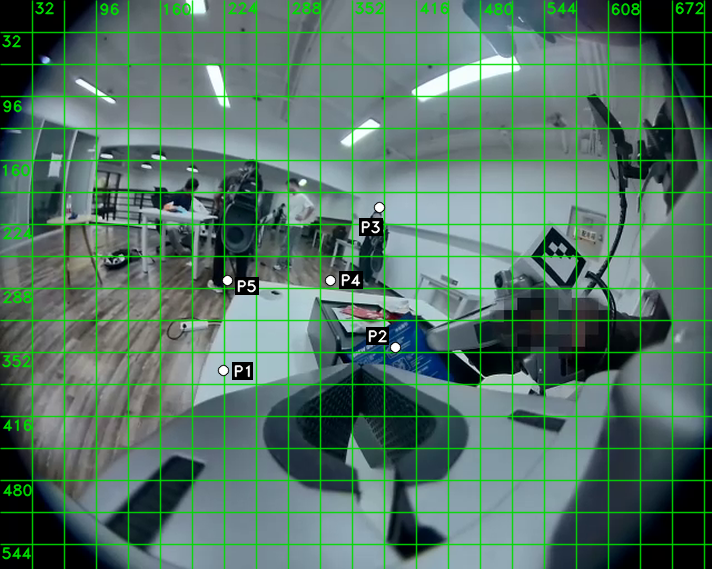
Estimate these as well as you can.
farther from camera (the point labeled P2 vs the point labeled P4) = point labeled P4
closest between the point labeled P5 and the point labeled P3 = point labeled P5
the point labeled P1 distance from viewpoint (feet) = 0.6
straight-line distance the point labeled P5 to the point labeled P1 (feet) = 7.4
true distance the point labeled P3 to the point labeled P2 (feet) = 14.3
